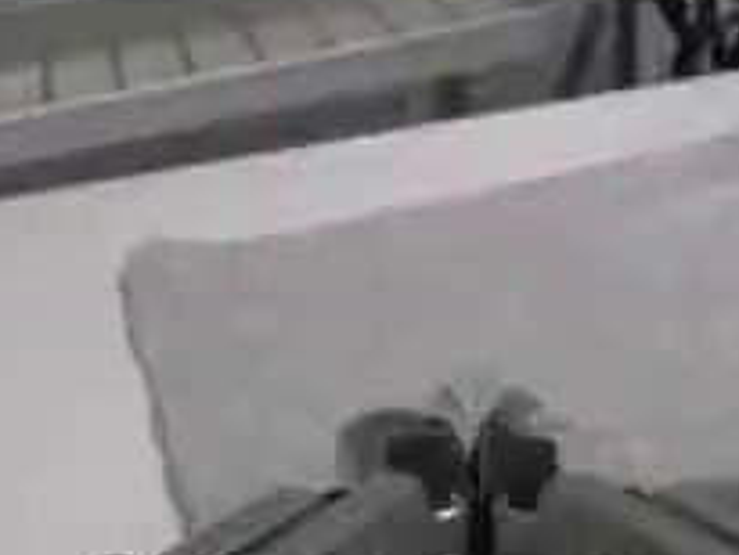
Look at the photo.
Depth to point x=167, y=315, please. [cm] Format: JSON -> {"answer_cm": 48.0}
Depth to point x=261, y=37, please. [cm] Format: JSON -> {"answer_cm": 105.3}
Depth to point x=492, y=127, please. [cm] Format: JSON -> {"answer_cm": 61.6}
